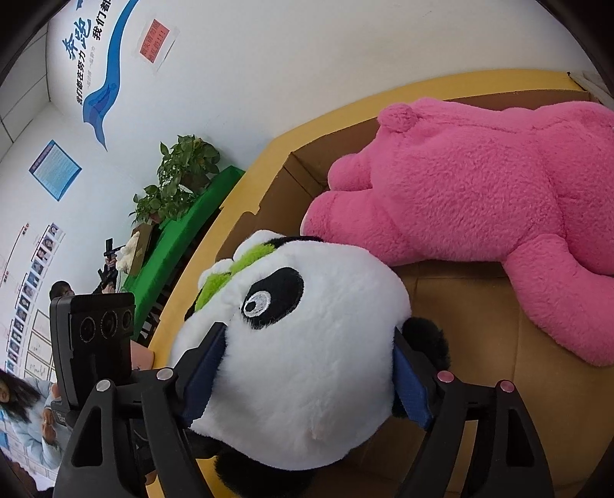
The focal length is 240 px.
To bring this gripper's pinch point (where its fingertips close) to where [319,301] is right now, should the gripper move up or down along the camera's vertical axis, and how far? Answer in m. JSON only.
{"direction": "up", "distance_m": 0.020}

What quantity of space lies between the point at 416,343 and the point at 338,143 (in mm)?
284

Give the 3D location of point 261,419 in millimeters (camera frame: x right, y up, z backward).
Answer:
(-17, -64, -81)

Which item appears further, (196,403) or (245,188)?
(245,188)

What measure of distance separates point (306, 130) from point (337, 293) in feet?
2.303

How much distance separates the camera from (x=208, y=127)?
91.8 centimetres

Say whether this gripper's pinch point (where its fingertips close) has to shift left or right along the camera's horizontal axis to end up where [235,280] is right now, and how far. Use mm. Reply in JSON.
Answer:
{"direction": "left", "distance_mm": 40}

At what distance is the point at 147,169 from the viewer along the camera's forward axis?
4.923ft

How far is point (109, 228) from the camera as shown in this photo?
164.9cm

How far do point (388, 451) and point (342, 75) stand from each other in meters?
0.810

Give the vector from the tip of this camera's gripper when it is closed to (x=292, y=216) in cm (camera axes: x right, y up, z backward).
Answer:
(-1.5, 10.3, -18.9)

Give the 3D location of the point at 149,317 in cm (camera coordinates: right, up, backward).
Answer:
(-76.0, -26.4, -96.4)

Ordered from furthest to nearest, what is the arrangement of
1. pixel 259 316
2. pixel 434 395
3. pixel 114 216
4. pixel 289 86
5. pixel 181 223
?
pixel 114 216 > pixel 181 223 > pixel 289 86 > pixel 259 316 > pixel 434 395

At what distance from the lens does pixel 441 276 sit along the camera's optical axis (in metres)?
0.174

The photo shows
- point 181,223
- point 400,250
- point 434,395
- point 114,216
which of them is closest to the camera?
point 434,395

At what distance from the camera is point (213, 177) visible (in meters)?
1.091

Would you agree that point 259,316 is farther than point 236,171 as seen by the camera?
No

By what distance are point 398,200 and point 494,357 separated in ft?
0.426

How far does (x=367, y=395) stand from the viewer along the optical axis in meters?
0.086

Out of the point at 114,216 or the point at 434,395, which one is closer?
the point at 434,395

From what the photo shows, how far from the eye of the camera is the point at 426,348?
9.4 cm

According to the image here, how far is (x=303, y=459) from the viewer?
0.240 ft

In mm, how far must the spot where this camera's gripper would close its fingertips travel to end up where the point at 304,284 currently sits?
34

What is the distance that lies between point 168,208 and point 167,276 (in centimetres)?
43.9

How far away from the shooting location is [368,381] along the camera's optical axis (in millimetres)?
88

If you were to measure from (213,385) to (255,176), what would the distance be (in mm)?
672

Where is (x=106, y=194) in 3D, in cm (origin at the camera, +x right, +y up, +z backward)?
(-187.7, 67.1, -159.2)
